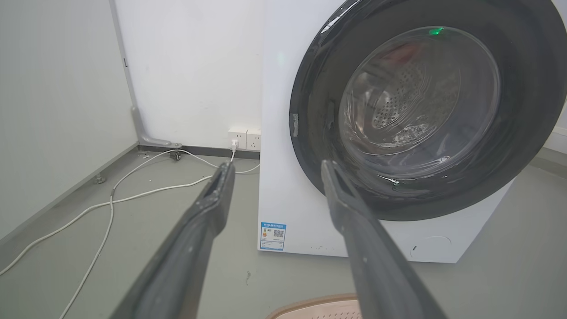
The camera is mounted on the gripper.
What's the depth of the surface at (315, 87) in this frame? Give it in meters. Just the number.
0.397
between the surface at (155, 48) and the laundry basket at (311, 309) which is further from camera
surface at (155, 48)
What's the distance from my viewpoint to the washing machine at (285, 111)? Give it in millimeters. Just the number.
439
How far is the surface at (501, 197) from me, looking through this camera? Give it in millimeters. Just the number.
536
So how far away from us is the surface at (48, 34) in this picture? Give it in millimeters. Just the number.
642
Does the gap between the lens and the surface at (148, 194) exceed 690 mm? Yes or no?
yes
